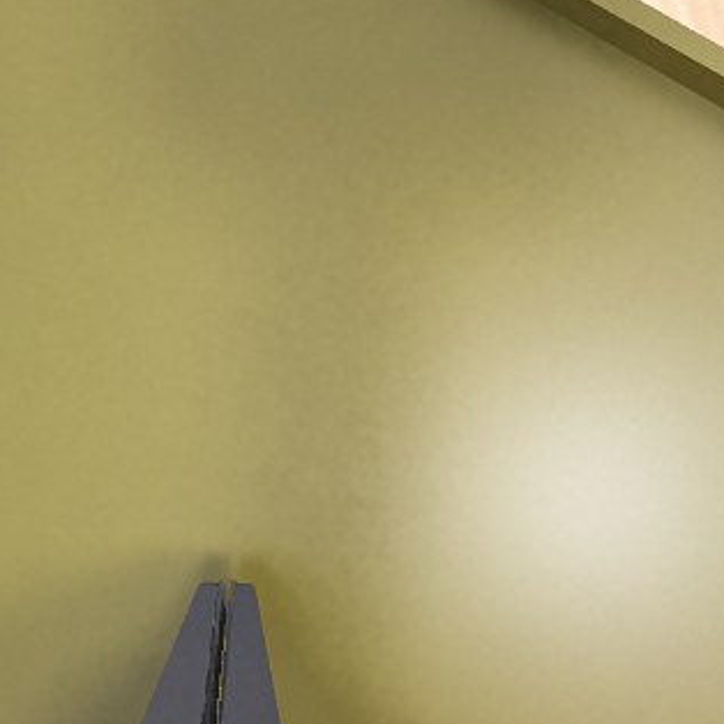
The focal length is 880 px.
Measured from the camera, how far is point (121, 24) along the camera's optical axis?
0.469 feet

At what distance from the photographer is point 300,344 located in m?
0.14

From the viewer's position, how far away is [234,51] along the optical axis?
5.54 inches

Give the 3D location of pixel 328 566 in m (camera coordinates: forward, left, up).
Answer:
(0.142, 0.006, -0.034)

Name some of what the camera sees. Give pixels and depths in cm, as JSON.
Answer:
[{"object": "tray", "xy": [305, 353], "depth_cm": 14.1}]

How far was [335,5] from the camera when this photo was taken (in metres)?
0.14

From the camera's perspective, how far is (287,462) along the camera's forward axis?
14.3cm

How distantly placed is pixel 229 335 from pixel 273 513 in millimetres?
30

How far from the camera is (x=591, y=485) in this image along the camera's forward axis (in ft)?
0.45

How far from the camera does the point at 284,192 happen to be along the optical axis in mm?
141

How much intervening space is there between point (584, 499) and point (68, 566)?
0.289 ft

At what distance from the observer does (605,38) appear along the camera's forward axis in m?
0.13

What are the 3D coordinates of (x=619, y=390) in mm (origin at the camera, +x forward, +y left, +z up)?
(135, -39, -5)
